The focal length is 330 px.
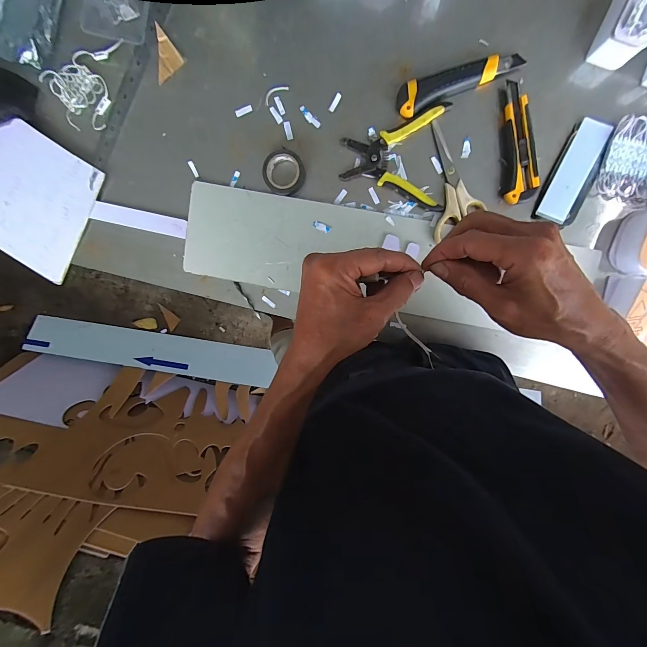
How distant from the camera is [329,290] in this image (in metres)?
0.245

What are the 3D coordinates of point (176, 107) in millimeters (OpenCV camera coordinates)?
(-220, -324, 488)

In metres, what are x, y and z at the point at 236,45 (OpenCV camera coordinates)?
(-0.127, -0.407, 0.477)

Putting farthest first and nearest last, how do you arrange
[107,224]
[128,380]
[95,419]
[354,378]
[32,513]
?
[128,380]
[95,419]
[32,513]
[107,224]
[354,378]

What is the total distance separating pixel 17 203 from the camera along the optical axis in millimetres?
526

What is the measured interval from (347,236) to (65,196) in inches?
17.62

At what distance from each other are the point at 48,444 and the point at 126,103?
1036mm

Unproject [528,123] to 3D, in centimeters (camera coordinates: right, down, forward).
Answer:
(27.5, -26.8, 43.7)

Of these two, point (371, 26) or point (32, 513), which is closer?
point (371, 26)

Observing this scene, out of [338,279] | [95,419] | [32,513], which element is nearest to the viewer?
[338,279]

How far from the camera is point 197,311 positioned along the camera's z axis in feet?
4.338

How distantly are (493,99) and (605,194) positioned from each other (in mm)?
202

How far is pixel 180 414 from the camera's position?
1.188 meters

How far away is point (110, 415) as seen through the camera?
1.133 m

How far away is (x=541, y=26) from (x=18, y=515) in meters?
1.360

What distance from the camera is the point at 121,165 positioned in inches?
20.12

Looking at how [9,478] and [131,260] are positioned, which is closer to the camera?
[131,260]

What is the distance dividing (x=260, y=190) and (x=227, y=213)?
0.063 m

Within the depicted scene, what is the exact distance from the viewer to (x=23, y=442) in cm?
100.7

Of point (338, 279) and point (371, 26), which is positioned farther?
point (371, 26)

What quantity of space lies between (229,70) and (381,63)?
0.222 metres

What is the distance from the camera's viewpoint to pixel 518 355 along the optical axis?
52.9cm

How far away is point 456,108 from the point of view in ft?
1.486
